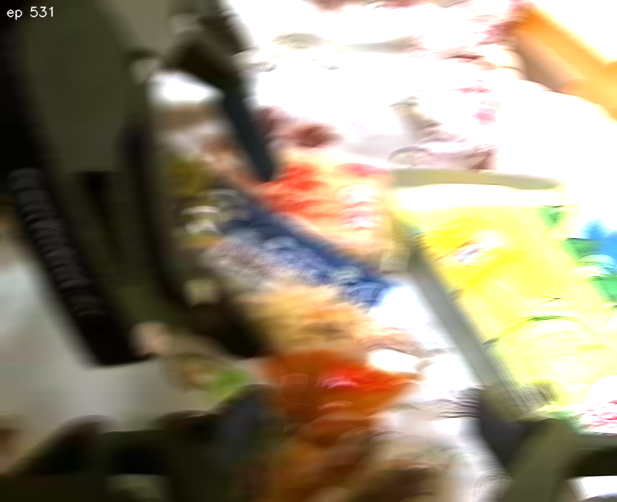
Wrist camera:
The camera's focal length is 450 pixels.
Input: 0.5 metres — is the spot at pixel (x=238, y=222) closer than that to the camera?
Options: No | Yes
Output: Yes
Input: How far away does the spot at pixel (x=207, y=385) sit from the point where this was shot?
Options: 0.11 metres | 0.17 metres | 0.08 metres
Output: 0.17 metres
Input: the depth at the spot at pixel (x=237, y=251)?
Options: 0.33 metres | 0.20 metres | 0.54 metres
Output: 0.20 metres
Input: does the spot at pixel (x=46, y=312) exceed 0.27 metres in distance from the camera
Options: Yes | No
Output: No
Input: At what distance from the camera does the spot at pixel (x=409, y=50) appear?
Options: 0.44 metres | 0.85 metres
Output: 0.44 metres
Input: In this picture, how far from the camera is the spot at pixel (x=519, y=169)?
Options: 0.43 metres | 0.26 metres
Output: 0.43 metres
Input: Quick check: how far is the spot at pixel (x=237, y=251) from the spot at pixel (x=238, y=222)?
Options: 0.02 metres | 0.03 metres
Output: 0.03 metres
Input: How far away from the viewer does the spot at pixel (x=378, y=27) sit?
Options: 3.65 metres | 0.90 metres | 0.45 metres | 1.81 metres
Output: 0.45 metres
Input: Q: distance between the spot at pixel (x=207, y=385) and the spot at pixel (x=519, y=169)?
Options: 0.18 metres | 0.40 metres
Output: 0.40 metres
